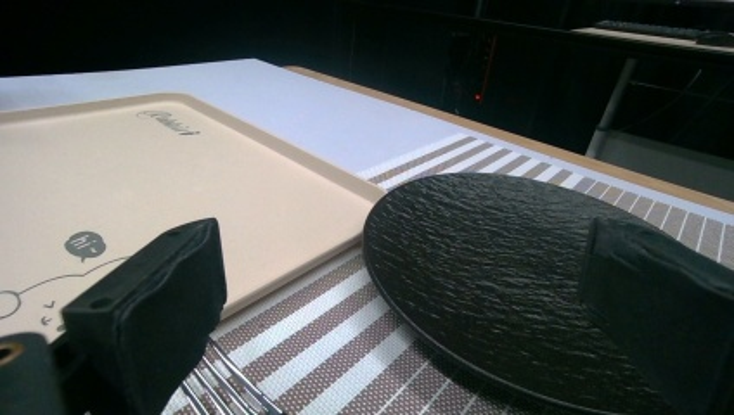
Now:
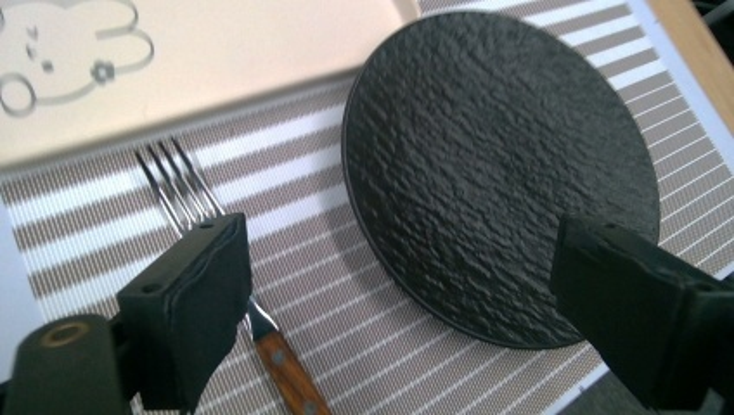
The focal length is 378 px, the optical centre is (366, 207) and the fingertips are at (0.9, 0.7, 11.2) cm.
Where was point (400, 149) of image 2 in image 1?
[430, 280]
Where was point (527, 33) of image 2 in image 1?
[475, 180]
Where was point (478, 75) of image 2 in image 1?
[456, 214]
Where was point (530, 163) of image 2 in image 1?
[546, 256]
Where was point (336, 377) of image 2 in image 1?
out of view
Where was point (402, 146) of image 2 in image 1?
[430, 277]
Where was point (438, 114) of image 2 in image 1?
[445, 248]
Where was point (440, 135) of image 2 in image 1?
[457, 262]
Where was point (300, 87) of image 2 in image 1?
[315, 268]
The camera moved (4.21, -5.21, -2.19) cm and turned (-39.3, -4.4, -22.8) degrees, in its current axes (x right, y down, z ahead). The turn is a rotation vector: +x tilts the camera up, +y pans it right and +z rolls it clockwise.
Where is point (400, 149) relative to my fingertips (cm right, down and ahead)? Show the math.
Match in image 1: (430, 280)
Lens distortion: small
With the camera's turn undone = (430, 280) rotated by (39.3, 4.4, 22.8) degrees = (487, 40)
Parallax in y = 40 − 149 = -109 px
Pixels from centre = 40 − 207 = -167 px
Depth = (focal length × move down − pixels from centre × move ahead) / parallax = (378 × (-5.21) − (-167) × (-2.19)) / (-109) = (-1969.38 − 365.73) / (-109) = -2335.11 / (-109) = 21.4 cm
Right of the camera = (x − centre x) × depth / focal length = (400 − 366) × 21.4 / 378 = 1.9 cm
Down from the camera = (y − centre y) × depth / focal length = (149 − 207) × 21.4 / 378 = -3.3 cm
From the fingertips = (right, down, depth) − fingertips = (1.9, -3.3, 21.4) − (0.9, 0.7, 11.2) = (1.0, -4.0, 10.2) cm
Is that point where the fingertips would close? no
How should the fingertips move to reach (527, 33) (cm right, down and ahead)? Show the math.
Match in image 1: (475, 180)
Lens distortion: small
With the camera's turn undone = (475, 180) rotated by (39.3, 4.4, 22.8) degrees = (613, -67)
Parallax in y = -67 − 33 = -100 px
Pixels from centre = -67 − 207 = -274 px
Depth = (focal length × move down − pixels from centre × move ahead) / parallax = (378 × (-5.21) − (-274) × (-2.19)) / (-100) = (-1969.38 − 600.06) / (-100) = -2569.44 / (-100) = 25.7 cm
Right of the camera = (x − centre x) × depth / focal length = (527 − 366) × 25.7 / 378 = 10.9 cm
Down from the camera = (y − centre y) × depth / focal length = (33 − 207) × 25.7 / 378 = -11.8 cm
From the fingertips = (right, down, depth) − fingertips = (10.9, -11.8, 25.7) − (0.9, 0.7, 11.2) = (10.0, -12.5, 14.5) cm
Is that point where the fingertips would close? no
